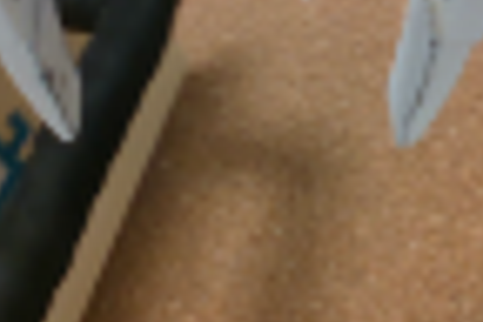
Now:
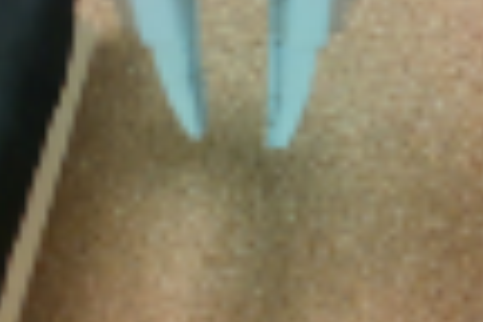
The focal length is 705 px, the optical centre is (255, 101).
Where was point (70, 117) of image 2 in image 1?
[157, 127]
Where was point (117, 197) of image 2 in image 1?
[189, 189]
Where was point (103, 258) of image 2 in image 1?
[173, 234]
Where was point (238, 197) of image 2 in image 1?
[285, 195]
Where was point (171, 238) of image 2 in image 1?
[228, 222]
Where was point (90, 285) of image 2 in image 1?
[161, 253]
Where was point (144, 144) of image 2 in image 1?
[215, 150]
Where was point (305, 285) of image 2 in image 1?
[331, 264]
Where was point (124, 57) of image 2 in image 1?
[208, 83]
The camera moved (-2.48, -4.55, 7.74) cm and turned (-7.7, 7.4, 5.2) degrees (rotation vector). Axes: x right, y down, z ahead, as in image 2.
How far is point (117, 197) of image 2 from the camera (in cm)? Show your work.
Same point in image 1: (189, 189)
Lens distortion: small
With the camera's turn undone = (189, 189) rotated by (7.7, -7.4, -5.2) degrees = (101, 104)
Parallax in y = 104 - 197 = -93 px
Pixels from centre = 104 - 101 = 3 px
Depth = (focal length · move down - pixels from centre · move ahead) / parallax = (705 · (-4.55) - 3 · 7.74) / (-93) = (-3207.75 - 23.22) / (-93) = -3230.97 / (-93) = 34.7 cm
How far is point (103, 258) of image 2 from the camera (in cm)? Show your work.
Same point in image 1: (173, 234)
Lens distortion: small
With the camera's turn undone = (173, 234) rotated by (7.7, -7.4, -5.2) degrees = (89, 151)
Parallax in y = 151 - 258 = -107 px
Pixels from centre = 151 - 101 = 50 px
Depth = (focal length · move down - pixels from centre · move ahead) / parallax = (705 · (-4.55) - 50 · 7.74) / (-107) = (-3207.75 - 387) / (-107) = -3594.75 / (-107) = 33.6 cm
